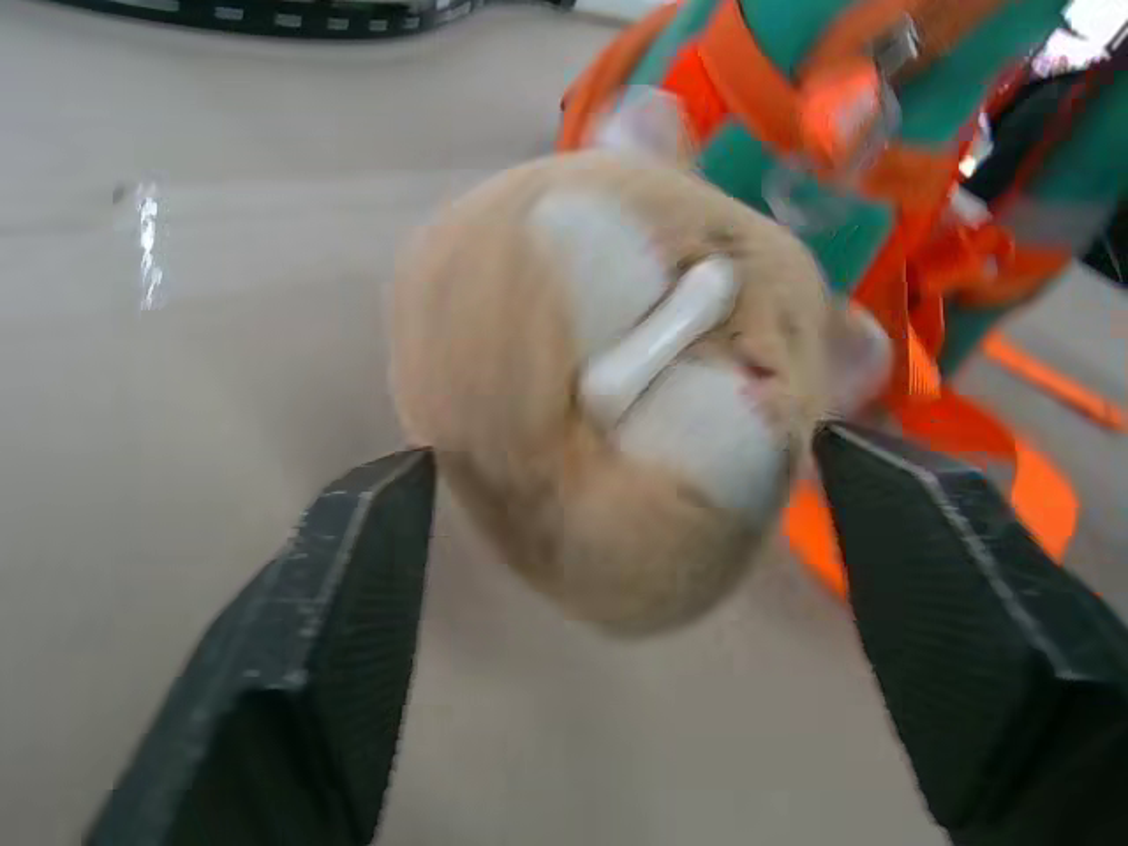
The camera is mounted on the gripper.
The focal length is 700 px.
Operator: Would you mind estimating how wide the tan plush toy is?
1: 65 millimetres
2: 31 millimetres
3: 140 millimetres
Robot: 1
